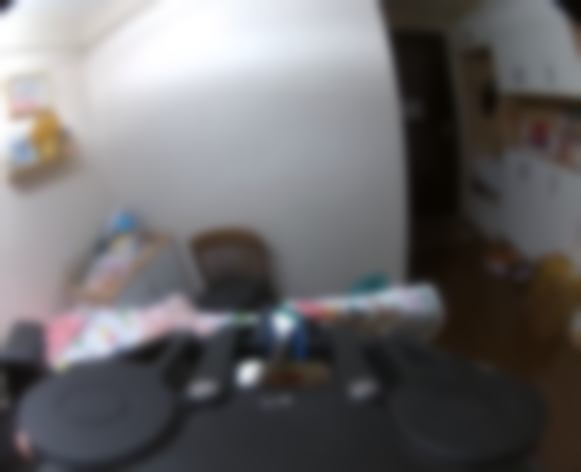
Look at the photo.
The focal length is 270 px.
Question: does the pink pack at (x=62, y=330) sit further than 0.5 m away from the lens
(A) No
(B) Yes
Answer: B

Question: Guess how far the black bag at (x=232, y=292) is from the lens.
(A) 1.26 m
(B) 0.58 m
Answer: A

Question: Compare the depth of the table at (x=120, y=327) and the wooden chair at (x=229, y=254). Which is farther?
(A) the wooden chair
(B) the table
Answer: A

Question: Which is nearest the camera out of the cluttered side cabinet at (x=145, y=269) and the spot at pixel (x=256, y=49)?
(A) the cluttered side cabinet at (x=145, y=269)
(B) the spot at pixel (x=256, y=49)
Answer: B

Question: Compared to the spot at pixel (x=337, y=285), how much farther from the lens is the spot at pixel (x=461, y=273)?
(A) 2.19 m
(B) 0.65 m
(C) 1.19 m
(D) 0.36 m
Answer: D

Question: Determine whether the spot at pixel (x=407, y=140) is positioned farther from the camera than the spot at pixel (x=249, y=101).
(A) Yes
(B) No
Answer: A

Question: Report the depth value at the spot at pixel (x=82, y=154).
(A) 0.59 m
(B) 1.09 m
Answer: B

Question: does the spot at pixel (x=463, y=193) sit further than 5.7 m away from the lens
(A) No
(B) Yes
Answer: A

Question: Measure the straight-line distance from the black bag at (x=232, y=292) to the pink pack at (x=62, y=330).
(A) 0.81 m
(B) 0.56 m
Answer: A

